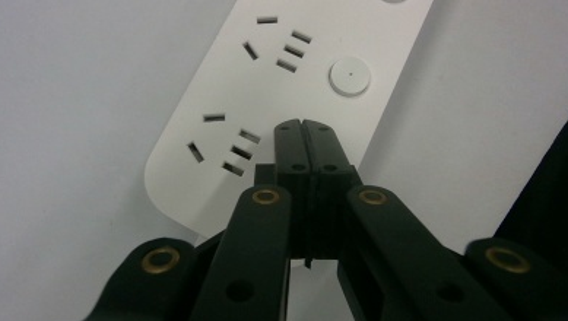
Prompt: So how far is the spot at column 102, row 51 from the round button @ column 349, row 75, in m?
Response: Around 0.116 m

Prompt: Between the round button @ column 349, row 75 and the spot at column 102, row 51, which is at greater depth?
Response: The spot at column 102, row 51

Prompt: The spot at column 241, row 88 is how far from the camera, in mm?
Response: Around 116 mm

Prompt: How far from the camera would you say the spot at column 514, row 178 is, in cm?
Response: Around 14.4 cm

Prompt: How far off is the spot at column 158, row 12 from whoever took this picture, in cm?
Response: Around 15.3 cm

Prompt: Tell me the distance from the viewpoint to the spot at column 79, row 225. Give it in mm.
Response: Around 134 mm

